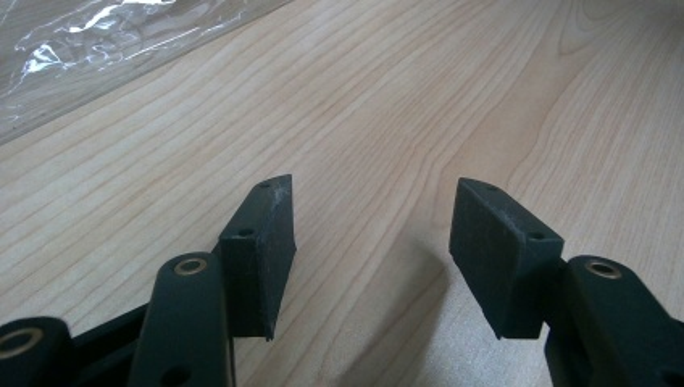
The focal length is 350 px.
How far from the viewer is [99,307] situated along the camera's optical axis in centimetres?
9.4

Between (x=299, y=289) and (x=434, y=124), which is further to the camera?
(x=434, y=124)

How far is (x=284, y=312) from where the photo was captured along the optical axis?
99mm

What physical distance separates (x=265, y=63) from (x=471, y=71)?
0.09 metres

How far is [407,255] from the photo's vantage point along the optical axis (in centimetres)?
11.1

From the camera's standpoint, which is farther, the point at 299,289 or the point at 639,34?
the point at 639,34

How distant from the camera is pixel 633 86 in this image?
0.549 ft

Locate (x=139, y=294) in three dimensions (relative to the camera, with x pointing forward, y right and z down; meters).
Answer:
(0.097, -0.056, 0.028)

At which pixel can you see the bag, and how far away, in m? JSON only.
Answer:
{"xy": [81, 49], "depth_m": 0.140}

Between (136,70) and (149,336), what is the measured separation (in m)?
0.12

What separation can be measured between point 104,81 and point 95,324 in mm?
92

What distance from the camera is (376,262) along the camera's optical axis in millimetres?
109

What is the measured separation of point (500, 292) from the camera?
0.235 feet

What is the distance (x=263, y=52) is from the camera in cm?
15.1

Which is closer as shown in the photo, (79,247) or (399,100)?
(79,247)

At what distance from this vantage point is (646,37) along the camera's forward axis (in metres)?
0.19

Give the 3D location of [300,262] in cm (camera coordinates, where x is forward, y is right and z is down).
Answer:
(10.6, -1.3, 2.1)

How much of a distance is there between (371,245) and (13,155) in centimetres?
12.0
